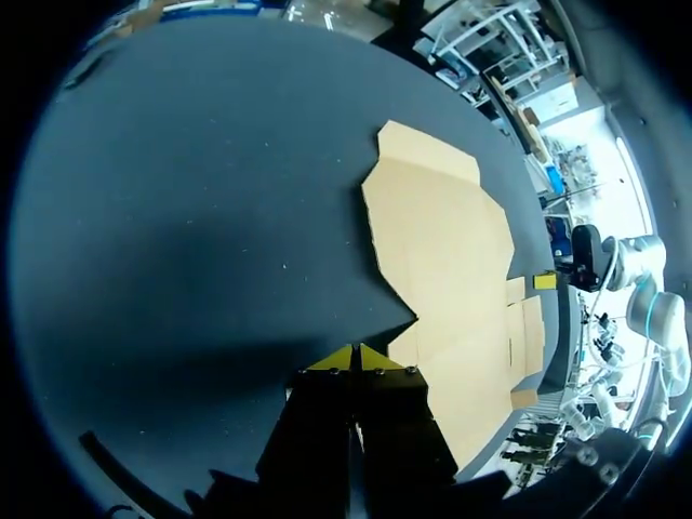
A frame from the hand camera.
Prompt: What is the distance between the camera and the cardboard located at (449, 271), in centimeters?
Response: 20.4 centimeters.

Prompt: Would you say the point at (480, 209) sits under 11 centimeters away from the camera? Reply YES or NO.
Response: NO.

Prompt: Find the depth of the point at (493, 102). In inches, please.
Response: 38.6 inches.

